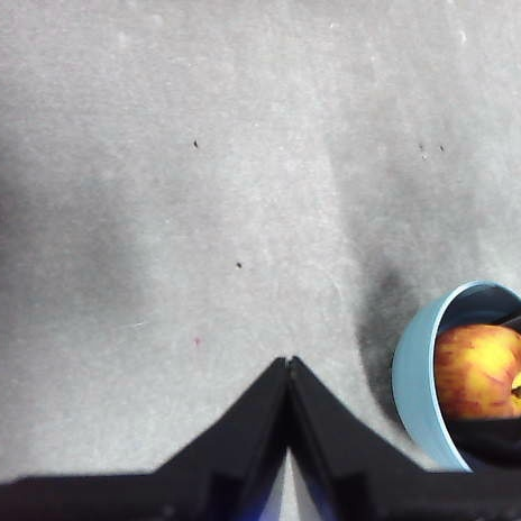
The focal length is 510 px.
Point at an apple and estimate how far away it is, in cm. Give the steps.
Position in the image: (488, 371)
Endpoints: (495, 326), (495, 418)
Apparent size = 418 - 326 = 92 px
Real size ≈ 5.2 cm
Depth = focal length · real size / apparent size = 510 · 5.2 / 92 = 28.8 cm
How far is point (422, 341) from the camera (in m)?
0.283
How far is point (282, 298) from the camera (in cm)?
29.8
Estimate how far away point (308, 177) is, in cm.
33.1
